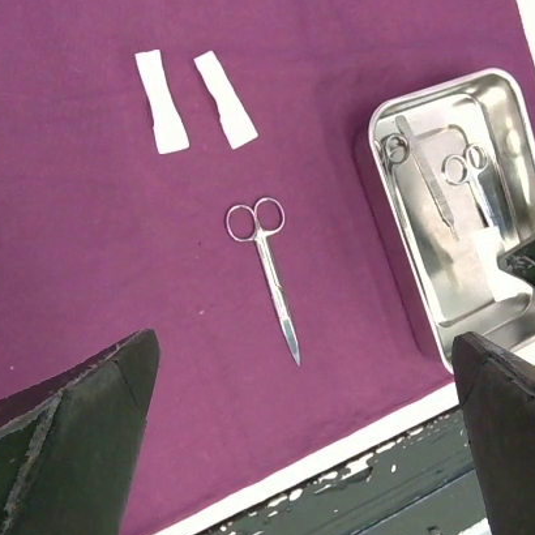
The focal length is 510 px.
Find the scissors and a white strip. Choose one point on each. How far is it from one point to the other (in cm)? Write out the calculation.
Scissors: at (260, 234), depth: about 40.9 cm
White strip: at (236, 123), depth: about 39.8 cm
Difference in the image plane: about 8.8 cm
Depth difference = 40.9 - 39.8 = 1.1 cm
Straight-line distance = sqrt(difference in the image plane^2 + depth difference^2) = sqrt(8.8^2 + 1.1^2) = 8.9 cm
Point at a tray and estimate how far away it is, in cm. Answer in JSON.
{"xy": [454, 289], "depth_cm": 47.8}
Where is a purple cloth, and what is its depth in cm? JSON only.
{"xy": [42, 234], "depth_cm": 35.3}
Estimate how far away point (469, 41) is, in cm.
47.4
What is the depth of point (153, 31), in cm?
37.4
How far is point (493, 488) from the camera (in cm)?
11.7
